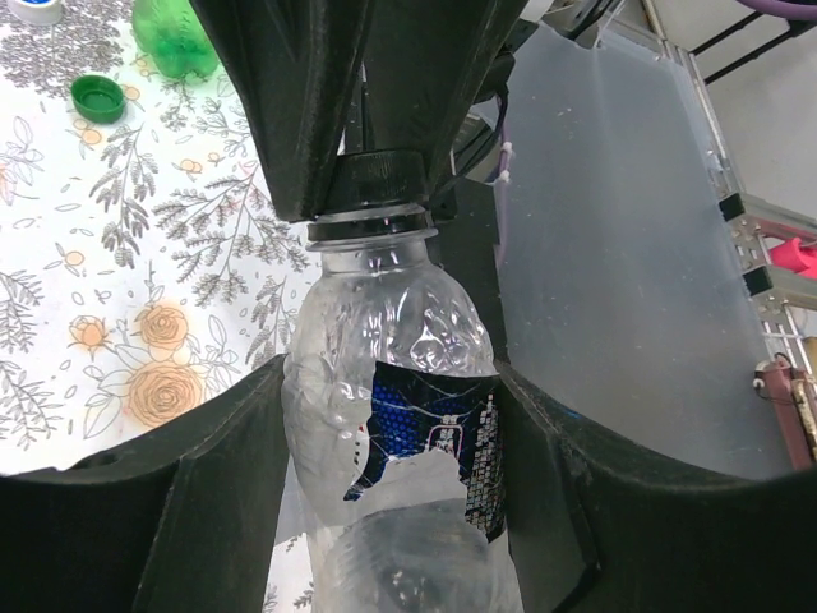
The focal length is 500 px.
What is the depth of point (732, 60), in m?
2.173
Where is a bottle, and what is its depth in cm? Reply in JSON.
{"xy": [389, 382], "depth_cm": 10.3}
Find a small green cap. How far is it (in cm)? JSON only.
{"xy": [97, 96], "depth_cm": 33.2}
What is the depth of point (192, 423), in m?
0.094
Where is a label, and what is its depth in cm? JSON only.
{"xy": [424, 411], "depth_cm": 10.4}
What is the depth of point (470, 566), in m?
0.112
